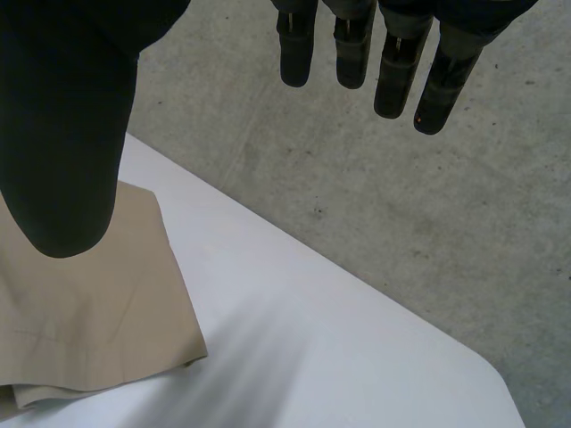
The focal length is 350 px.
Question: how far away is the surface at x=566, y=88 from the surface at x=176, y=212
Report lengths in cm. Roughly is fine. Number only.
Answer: 67

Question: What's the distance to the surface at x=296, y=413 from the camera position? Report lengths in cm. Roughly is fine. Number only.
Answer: 37

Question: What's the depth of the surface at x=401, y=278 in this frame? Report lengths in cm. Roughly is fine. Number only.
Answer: 69

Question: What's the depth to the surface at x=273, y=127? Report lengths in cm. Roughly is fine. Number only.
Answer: 70

